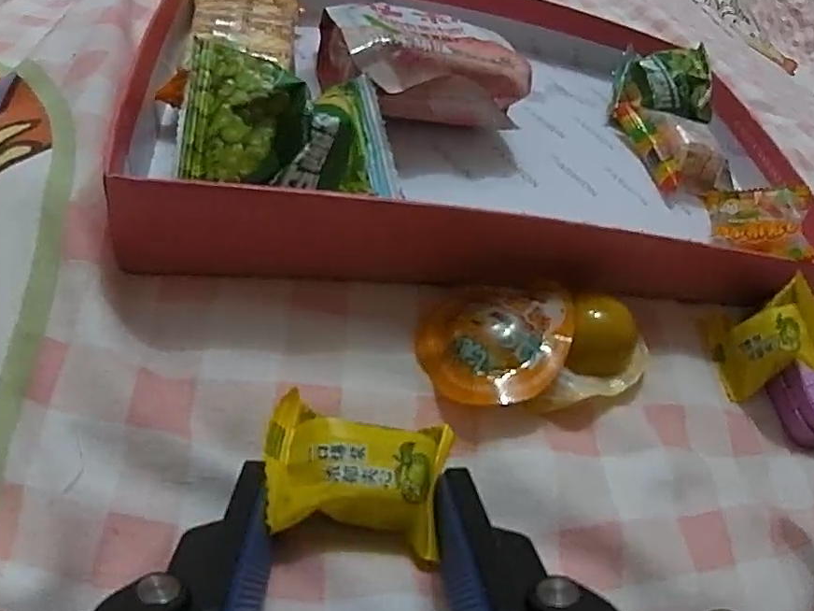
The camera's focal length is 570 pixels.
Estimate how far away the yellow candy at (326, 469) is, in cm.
11.3
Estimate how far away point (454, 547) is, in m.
0.098
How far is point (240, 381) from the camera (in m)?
0.131
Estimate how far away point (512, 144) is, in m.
0.207
